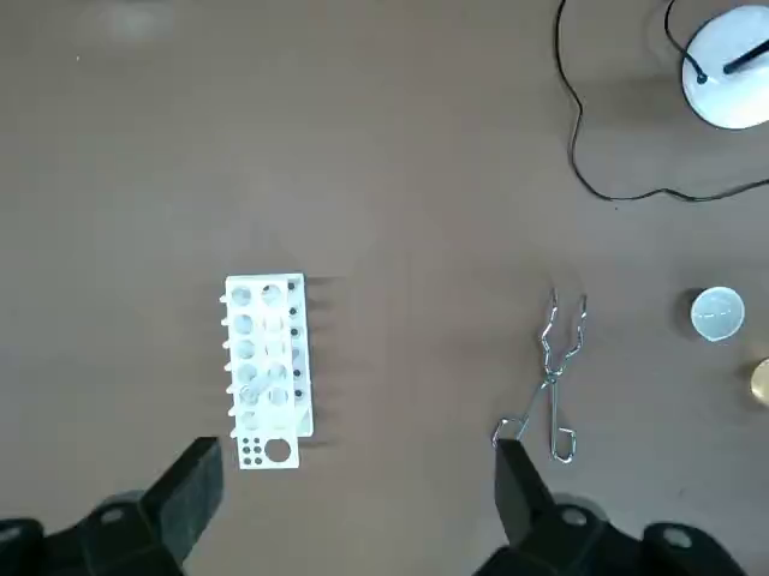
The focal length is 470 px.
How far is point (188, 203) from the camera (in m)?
0.603
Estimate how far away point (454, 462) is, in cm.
63.4
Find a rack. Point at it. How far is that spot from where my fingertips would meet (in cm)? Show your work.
Where the fingertips would meet: pixel (361, 445), depth: about 15.6 cm
Rack: pixel (267, 371), depth: about 53.0 cm
Ahead = object depth - fingertip depth = 53.0 - 15.6 = 37.4 cm
Right of the fingertips: about -12.7 cm
Down from the fingertips: about 3.7 cm
Total distance = sqrt(ahead^2 + right^2 + down^2) = sqrt(37.4^2 + (-12.7)^2 + 3.7^2) = 39.7 cm
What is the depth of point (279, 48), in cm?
57.8
